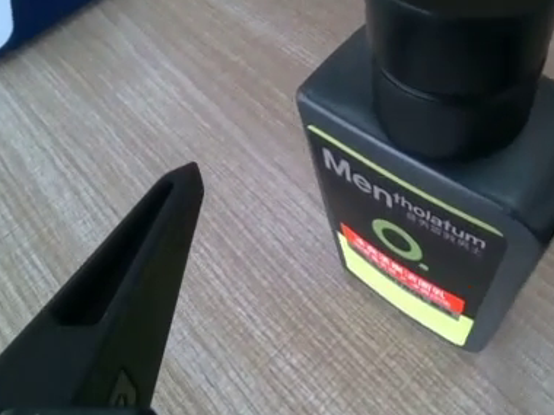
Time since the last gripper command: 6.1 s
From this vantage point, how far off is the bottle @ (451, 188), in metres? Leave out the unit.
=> 0.093
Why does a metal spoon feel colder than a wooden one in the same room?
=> Metal conducts heat away from your hand faster than wood does.
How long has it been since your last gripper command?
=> 6.1 seconds
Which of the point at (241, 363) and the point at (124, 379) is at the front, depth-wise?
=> point at (124, 379)
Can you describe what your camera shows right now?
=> A dark, squarish Mentholatum bottle with a black cap stands on a wood-grain surface at the right. A black gripper finger reaches in from the lower left. Part of a blue and white object shows in the top left corner.
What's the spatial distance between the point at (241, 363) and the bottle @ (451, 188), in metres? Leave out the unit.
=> 0.116
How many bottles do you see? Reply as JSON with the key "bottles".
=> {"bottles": 1}
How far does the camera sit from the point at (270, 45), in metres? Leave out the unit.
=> 0.270
